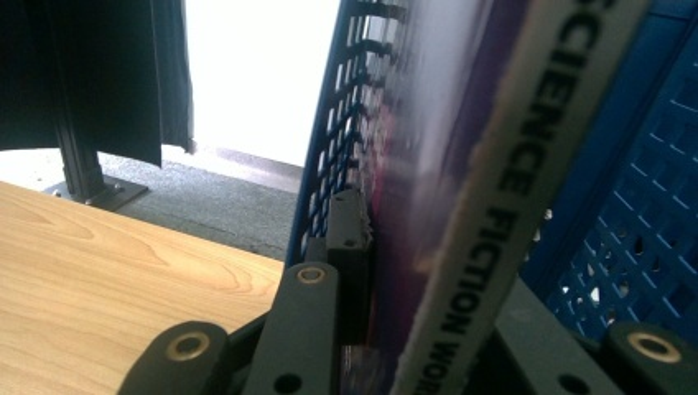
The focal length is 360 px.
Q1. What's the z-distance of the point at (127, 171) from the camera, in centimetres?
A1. 161.5 centimetres

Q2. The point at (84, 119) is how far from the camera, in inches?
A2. 50.3 inches

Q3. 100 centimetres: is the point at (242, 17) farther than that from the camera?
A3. yes

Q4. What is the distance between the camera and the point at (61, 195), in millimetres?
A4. 1316 millimetres

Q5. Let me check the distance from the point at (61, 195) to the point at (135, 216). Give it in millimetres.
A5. 270 millimetres

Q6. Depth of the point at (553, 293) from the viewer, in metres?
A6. 0.252 metres

